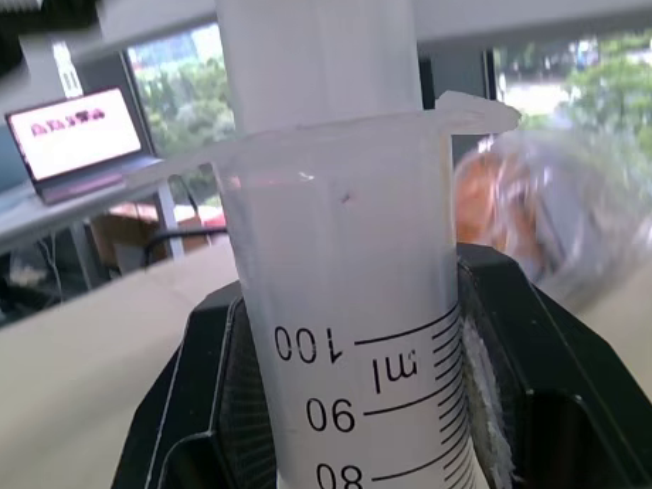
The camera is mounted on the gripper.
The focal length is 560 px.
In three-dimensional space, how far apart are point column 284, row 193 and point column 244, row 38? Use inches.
0.9in
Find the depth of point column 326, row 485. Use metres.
0.083m
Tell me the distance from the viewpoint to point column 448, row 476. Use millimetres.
85mm
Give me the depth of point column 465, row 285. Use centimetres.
8.4cm
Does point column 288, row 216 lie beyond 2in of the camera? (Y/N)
Y
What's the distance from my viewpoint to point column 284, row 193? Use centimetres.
7.5cm
